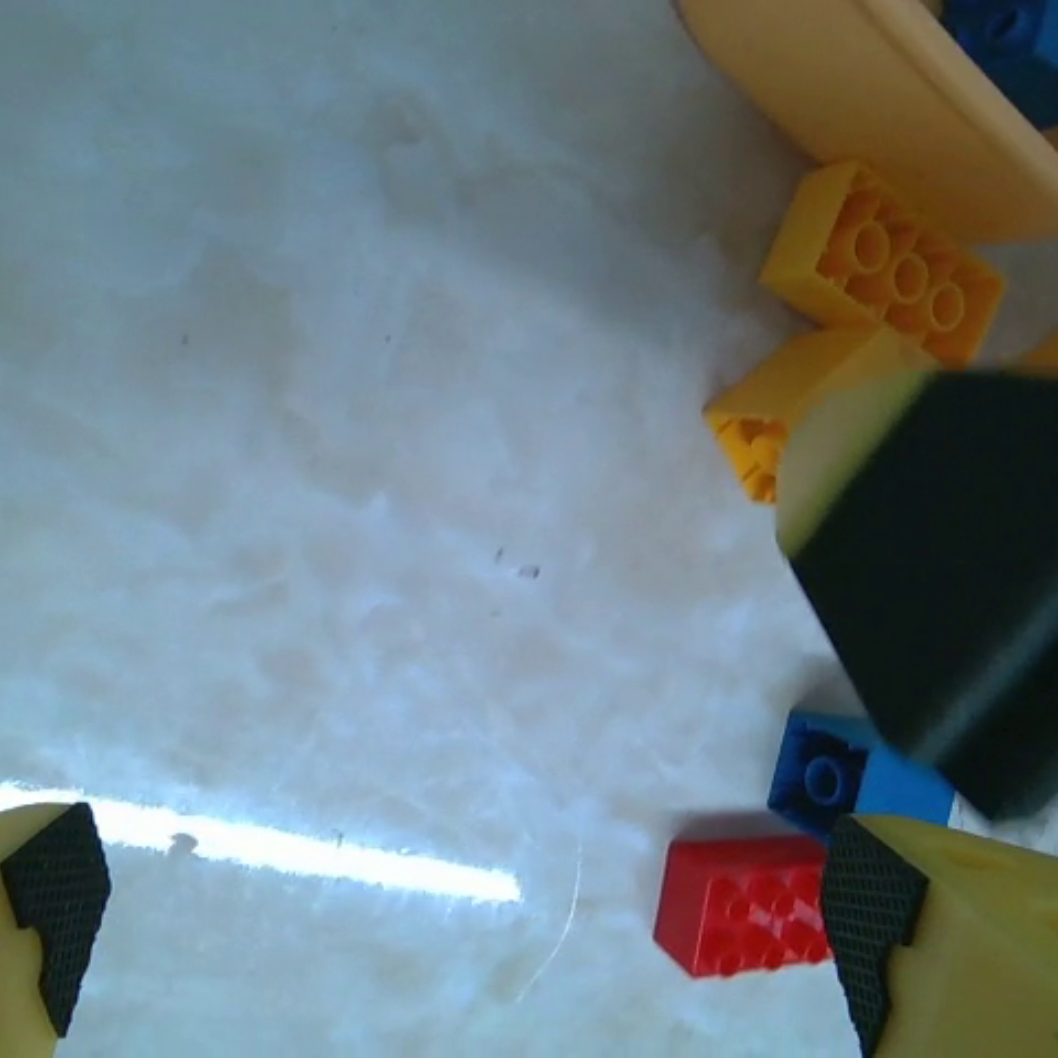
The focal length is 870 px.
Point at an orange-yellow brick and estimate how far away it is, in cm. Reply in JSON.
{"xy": [856, 258], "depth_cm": 21.8}
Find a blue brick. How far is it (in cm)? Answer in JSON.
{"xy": [836, 770], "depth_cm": 24.8}
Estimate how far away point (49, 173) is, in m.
0.170
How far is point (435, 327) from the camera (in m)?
0.204
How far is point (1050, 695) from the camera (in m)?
0.112
